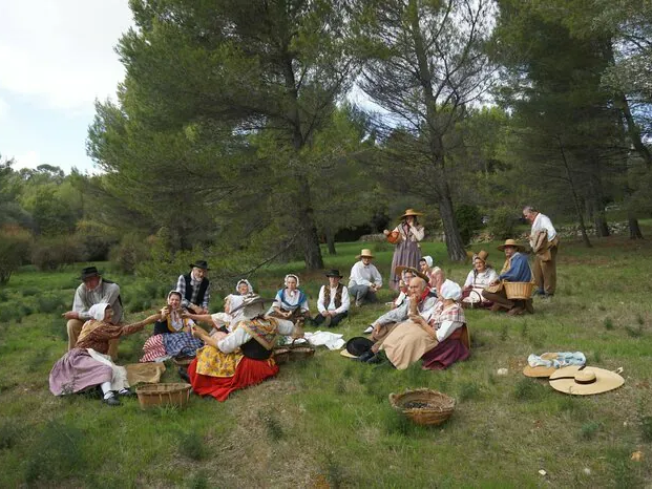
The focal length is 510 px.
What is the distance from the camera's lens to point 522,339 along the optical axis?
21.0 feet

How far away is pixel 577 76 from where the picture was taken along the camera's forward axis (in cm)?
1463

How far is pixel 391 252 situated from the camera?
68.7 ft

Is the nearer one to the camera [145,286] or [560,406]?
[560,406]

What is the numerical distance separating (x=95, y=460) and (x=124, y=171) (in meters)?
9.77

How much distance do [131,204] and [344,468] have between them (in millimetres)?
11834

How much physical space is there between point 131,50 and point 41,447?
37.5 feet

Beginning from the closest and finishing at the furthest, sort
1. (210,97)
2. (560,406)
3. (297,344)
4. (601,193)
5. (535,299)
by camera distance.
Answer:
(560,406) → (297,344) → (535,299) → (210,97) → (601,193)

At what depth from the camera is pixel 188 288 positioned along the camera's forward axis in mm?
7831

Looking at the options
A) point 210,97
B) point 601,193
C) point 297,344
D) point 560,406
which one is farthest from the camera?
point 601,193

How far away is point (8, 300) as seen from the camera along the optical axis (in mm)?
13628

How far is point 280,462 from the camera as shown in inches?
157

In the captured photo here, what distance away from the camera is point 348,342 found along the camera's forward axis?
6.75 meters

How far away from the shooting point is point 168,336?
6815mm

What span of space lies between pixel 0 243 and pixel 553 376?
18.5m

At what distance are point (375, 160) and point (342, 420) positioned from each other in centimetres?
1065

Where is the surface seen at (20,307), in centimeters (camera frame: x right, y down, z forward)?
(-689, 143, 1160)

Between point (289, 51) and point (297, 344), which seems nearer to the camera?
point (297, 344)

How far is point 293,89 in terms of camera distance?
13.6 m

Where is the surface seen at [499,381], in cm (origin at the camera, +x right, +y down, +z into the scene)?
(176, 139, 522)

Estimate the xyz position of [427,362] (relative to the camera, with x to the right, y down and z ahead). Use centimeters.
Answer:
(115, 133, 577)

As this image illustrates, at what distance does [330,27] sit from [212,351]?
10.2m

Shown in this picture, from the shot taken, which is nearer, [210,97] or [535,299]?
[535,299]
